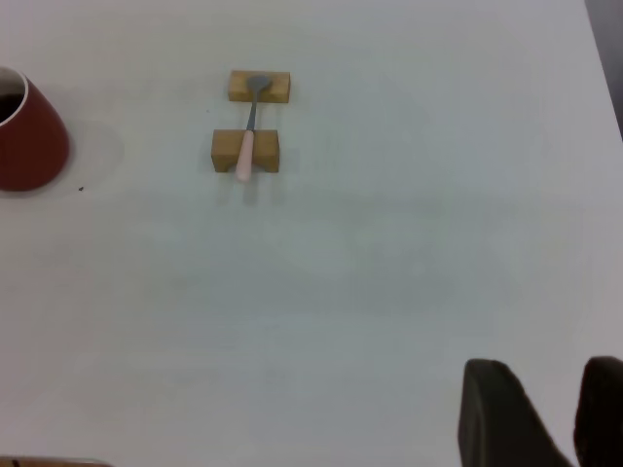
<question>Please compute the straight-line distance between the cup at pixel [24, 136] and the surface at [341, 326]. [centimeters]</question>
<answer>31.9 cm.</answer>
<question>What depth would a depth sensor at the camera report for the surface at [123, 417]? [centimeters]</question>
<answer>46.1 cm.</answer>
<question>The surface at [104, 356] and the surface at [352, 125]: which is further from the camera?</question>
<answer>The surface at [352, 125].</answer>
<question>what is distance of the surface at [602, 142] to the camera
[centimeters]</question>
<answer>60.1 cm.</answer>
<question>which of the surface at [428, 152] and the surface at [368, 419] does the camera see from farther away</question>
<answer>The surface at [428, 152].</answer>
